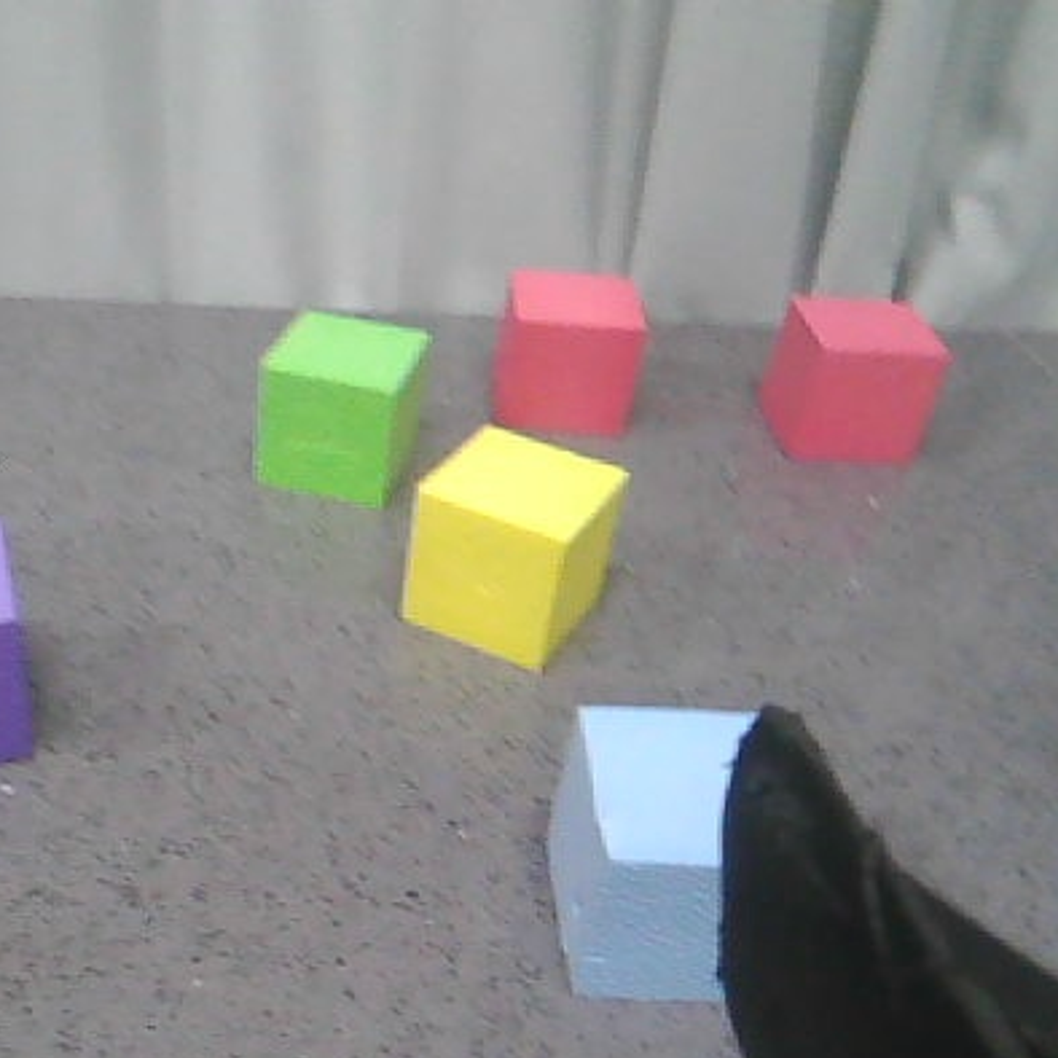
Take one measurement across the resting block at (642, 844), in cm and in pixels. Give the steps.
Real span ~ 8.3 cm
Opposite edges: (623, 998), (659, 710)
Span in pixels = sqrt((659 - 623)**2 + (998 - 710)**2) = 290 px
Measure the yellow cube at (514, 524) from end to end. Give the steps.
Real span ~ 8.1 cm
Opposite edges: (474, 646), (541, 445)
Span in pixels = sqrt((541 - 474)**2 + (646 - 445)**2) = 212 px
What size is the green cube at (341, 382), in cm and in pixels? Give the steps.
Real span ~ 8.1 cm
Opposite edges: (323, 495), (352, 318)
Span in pixels = sqrt((352 - 323)**2 + (495 - 318)**2) = 179 px
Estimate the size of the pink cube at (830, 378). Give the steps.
Real span ~ 8.2 cm
Opposite edges: (767, 376), (941, 384)
Span in pixels = sqrt((941 - 767)**2 + (384 - 376)**2) = 174 px
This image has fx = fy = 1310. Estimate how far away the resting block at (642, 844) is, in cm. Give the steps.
Depth = focal length * real span / span in pixels = 1310 * 8.3 / 290 = 37.5 cm
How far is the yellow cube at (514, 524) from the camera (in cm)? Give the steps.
Depth = focal length * real span / span in pixels = 1310 * 8.1 / 212 = 50.1 cm
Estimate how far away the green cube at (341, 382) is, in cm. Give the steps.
Depth = focal length * real span / span in pixels = 1310 * 8.1 / 179 = 59.3 cm
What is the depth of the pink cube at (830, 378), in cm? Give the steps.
Depth = focal length * real span / span in pixels = 1310 * 8.2 / 174 = 61.7 cm
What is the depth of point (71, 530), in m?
0.550
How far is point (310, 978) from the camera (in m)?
0.378
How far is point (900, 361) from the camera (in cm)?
60.9
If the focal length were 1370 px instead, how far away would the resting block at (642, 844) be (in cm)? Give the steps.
Depth = focal length * real span / span in pixels = 1370 * 8.3 / 290 = 39.2 cm
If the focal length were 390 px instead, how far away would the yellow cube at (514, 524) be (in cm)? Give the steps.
Depth = focal length * real span / span in pixels = 390 * 8.1 / 212 = 14.9 cm
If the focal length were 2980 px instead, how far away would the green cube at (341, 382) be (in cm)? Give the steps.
Depth = focal length * real span / span in pixels = 2980 * 8.1 / 179 = 134.8 cm
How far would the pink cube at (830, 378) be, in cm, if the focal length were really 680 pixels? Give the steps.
Depth = focal length * real span / span in pixels = 680 * 8.2 / 174 = 32.0 cm
